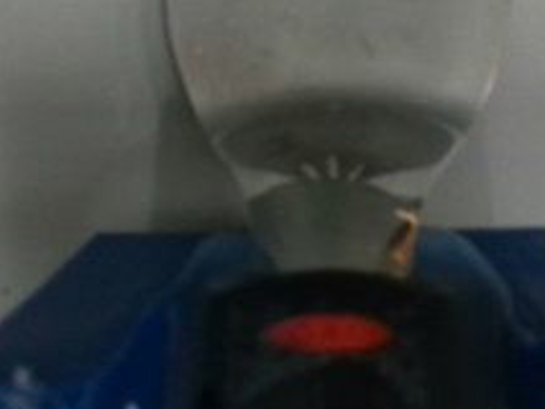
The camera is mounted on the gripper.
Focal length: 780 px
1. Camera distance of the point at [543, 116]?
3.7in
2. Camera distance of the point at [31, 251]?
3.9in
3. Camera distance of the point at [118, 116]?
3.9in
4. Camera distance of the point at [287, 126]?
3.5in
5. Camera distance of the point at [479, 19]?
3.7in
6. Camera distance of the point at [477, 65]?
3.6in
